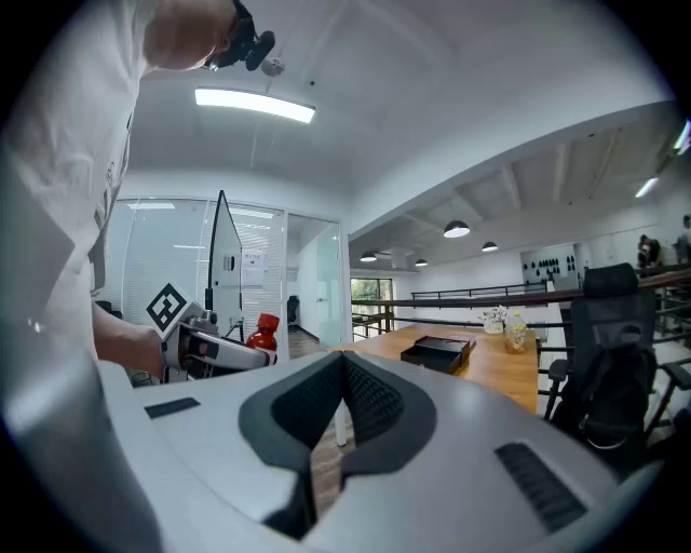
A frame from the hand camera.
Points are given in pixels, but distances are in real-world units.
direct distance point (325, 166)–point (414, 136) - 1.78 metres
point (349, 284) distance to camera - 2.74 metres
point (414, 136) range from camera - 1.70 metres
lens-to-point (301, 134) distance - 2.17 metres
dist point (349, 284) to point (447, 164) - 2.16 metres
